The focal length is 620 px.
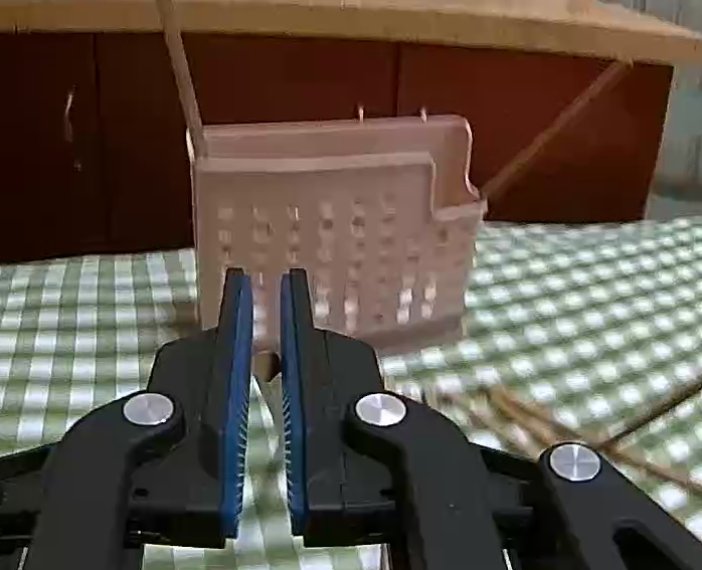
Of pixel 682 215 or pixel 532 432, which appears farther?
pixel 682 215

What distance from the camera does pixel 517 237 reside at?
1.979 feet

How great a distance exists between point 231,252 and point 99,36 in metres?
0.461

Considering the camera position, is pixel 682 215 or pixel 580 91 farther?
pixel 682 215

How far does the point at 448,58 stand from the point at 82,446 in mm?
674

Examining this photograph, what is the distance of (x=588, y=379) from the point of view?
407 millimetres

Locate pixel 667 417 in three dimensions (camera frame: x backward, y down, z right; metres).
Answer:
(-0.370, 0.098, 0.209)

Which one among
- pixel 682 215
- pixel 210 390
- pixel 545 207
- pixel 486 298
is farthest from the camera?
pixel 682 215

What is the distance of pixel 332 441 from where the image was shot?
3.22 inches

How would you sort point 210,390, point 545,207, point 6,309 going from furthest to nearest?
point 545,207, point 6,309, point 210,390

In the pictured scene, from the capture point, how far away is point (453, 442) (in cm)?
7.9

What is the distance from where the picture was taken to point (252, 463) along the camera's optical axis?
33.1cm

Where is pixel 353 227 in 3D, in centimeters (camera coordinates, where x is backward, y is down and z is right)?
(-35.9, -3.3, 0.1)

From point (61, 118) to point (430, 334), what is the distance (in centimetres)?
55.2

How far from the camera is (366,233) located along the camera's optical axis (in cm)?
36.1

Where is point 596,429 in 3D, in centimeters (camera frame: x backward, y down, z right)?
(-36.4, 9.7, 15.4)

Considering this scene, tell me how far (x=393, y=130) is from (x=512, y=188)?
0.404m

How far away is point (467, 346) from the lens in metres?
0.436

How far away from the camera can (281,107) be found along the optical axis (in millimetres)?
697

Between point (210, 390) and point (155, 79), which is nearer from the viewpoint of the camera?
point (210, 390)

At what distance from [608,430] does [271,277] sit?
0.232m

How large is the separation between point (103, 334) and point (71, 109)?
418 mm

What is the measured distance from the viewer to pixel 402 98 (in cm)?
69.4
